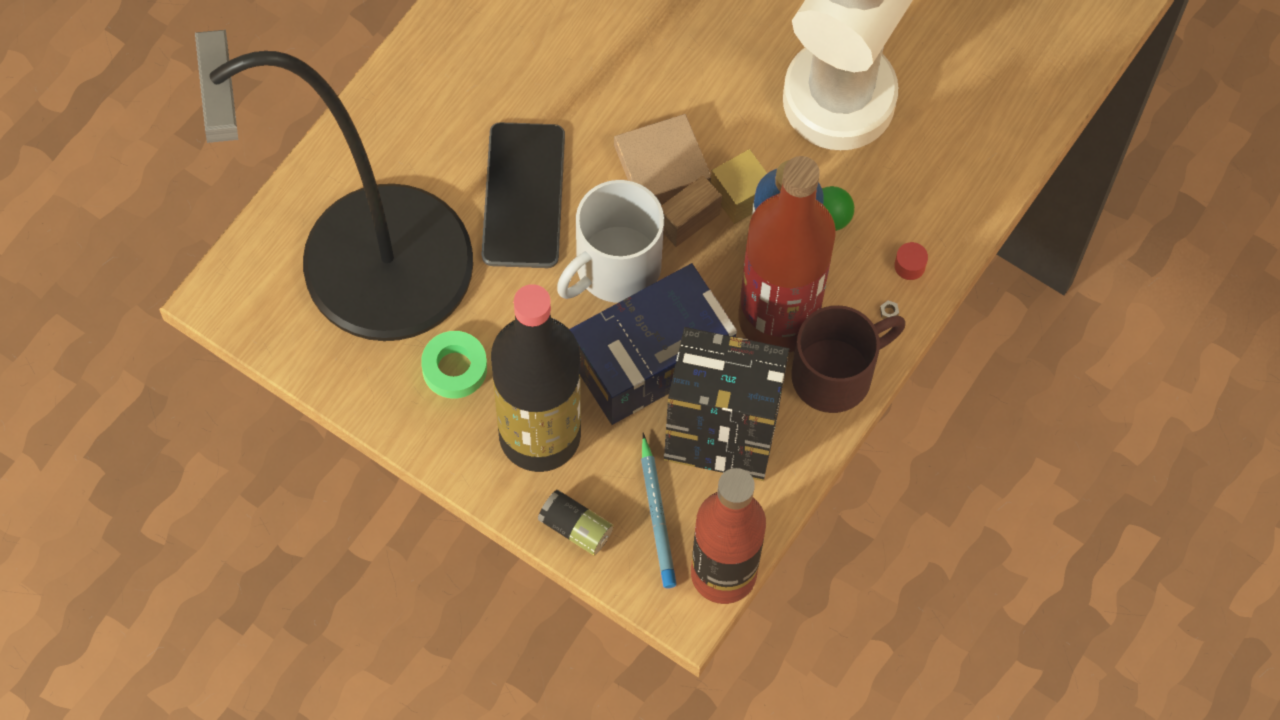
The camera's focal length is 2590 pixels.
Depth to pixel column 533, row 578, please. 3.11m.
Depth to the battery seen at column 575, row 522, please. 2.32m.
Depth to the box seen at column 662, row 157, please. 2.48m.
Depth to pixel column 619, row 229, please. 2.47m.
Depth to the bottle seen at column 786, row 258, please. 2.24m.
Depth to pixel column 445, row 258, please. 2.44m.
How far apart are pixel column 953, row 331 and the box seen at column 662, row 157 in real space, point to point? 0.87m.
